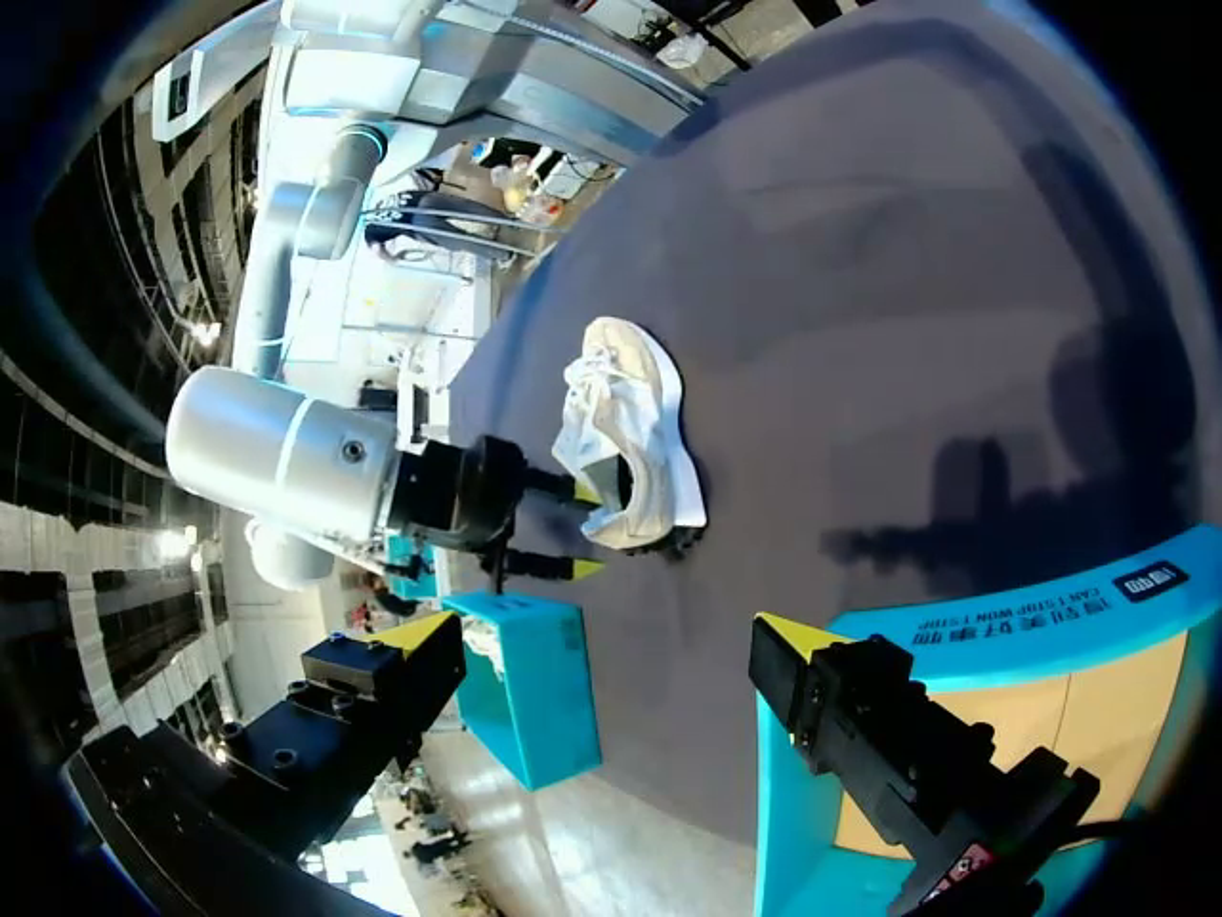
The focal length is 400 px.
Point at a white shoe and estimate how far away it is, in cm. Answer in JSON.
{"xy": [621, 447], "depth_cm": 38.2}
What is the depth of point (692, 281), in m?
0.426
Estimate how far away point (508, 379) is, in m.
0.827
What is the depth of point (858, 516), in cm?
28.2
